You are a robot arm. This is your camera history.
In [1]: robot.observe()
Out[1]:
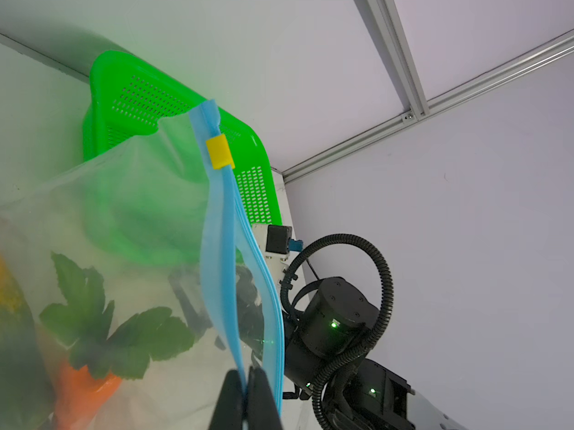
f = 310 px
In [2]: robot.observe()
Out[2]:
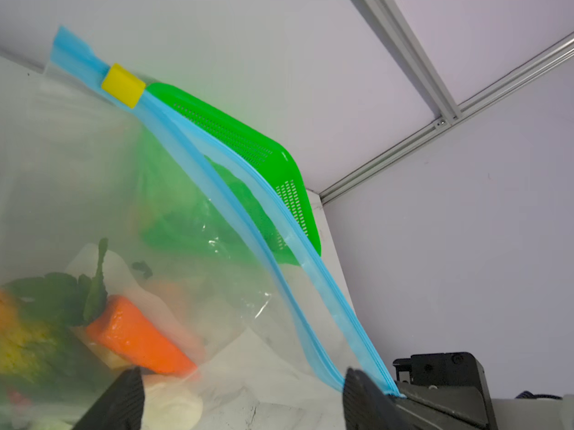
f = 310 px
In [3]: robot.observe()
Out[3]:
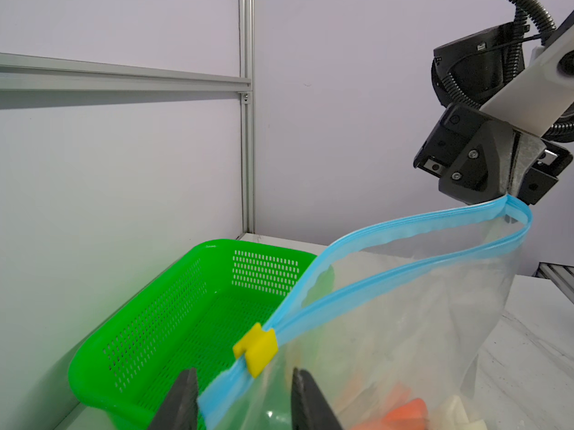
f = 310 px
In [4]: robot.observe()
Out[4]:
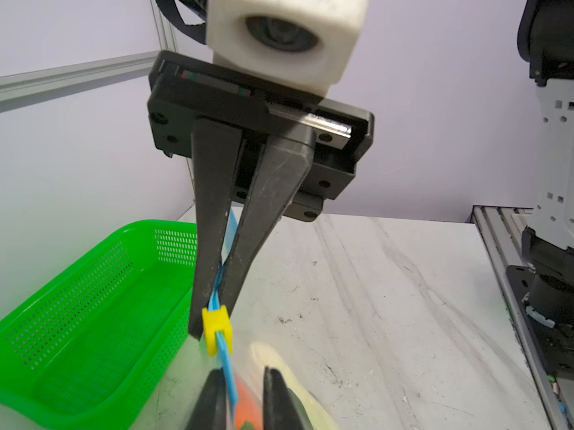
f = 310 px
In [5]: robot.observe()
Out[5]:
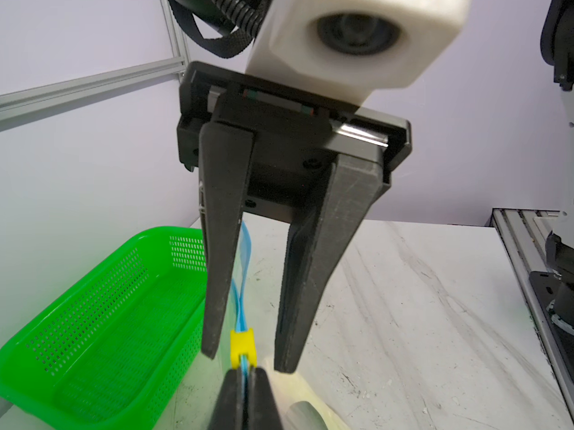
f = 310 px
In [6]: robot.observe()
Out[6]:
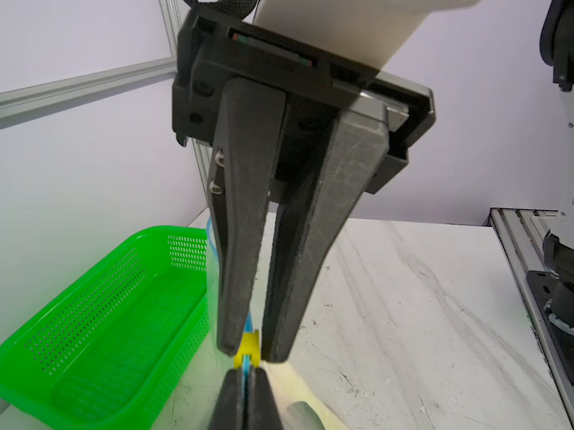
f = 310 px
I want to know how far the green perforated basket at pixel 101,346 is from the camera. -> 50.4 cm.
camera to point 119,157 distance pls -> 62.4 cm.
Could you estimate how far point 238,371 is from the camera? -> 9.0 cm.
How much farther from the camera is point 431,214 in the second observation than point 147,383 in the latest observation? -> 48.0 cm.
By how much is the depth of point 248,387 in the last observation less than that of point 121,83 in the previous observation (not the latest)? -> 50.7 cm.
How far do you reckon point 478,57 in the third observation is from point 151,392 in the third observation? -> 53.1 cm.
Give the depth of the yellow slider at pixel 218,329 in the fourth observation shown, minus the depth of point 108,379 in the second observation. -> -14.1 cm.
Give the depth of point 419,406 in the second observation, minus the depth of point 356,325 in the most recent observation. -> -32.0 cm.
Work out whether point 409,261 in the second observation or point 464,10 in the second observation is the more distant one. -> Point 409,261 in the second observation.
